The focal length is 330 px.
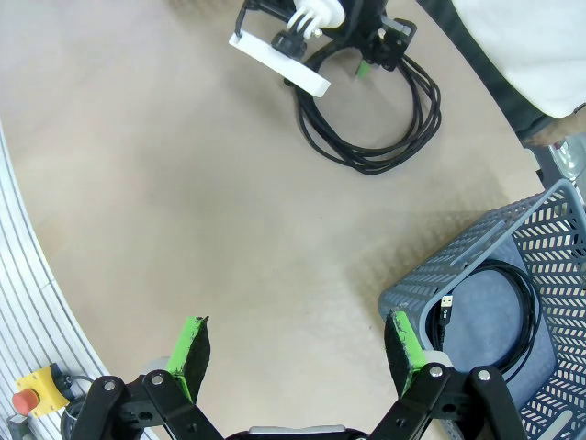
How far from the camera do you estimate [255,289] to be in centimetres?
33.2

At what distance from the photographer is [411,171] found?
361mm

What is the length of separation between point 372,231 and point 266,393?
0.209 metres

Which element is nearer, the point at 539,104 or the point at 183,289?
the point at 183,289

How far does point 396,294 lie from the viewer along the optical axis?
0.990 feet

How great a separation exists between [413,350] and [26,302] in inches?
23.91

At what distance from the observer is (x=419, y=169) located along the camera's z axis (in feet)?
1.187

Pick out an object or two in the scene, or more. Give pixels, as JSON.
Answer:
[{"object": "basket", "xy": [513, 242]}]

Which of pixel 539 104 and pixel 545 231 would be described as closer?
pixel 545 231

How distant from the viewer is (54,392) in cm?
38.1

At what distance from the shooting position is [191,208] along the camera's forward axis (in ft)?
1.098

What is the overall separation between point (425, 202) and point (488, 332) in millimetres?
183

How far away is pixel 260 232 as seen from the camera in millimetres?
338

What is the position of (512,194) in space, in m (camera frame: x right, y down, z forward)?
(0.290, -0.035, 0.372)

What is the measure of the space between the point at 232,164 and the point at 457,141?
27.2cm

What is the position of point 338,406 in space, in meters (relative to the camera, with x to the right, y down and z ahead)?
(0.050, 0.205, 0.325)

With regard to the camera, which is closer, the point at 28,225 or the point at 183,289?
the point at 183,289

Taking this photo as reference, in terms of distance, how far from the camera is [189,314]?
0.323m
